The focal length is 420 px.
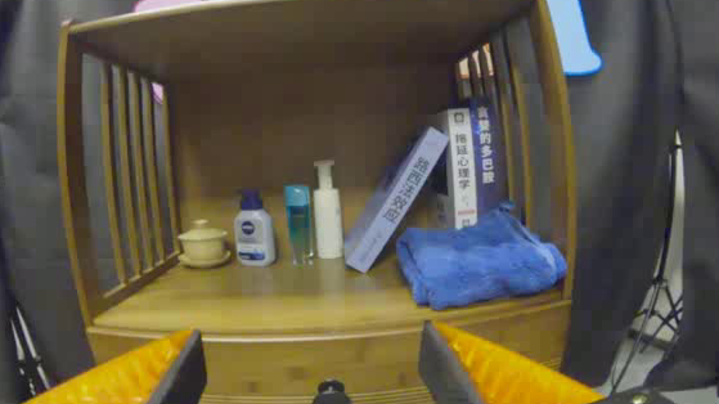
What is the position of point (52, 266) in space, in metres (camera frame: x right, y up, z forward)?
(-0.580, -0.157, 0.643)

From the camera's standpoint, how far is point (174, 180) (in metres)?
0.71

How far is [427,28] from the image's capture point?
0.53 m

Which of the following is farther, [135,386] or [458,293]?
[458,293]

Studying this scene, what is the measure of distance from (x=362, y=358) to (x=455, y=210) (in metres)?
0.29

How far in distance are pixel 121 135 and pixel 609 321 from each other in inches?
46.17

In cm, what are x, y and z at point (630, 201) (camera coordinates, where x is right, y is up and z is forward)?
(66.3, -1.2, 87.3)

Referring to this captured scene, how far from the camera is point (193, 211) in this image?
73.7 cm

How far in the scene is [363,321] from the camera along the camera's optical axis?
0.43 metres

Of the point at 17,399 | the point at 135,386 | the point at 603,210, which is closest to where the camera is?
the point at 135,386

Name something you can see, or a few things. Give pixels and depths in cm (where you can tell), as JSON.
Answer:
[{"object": "folded blue towel", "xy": [481, 257], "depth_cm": 44.2}, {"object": "top board", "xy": [304, 14], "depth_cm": 44.0}, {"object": "round dark knob", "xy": [329, 398], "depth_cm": 38.8}, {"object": "tripod stand", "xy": [656, 322]}, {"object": "small lidded cup", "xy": [203, 246], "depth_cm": 64.1}, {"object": "countertop", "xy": [254, 304], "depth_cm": 48.3}]

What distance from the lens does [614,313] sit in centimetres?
92.6

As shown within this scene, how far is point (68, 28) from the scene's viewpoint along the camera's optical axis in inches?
14.08

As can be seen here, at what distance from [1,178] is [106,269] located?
0.978 ft

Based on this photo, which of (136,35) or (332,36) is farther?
(332,36)

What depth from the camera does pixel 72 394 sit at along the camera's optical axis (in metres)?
0.08

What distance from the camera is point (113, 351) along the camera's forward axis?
37.8 centimetres

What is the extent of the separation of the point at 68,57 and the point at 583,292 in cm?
110.8
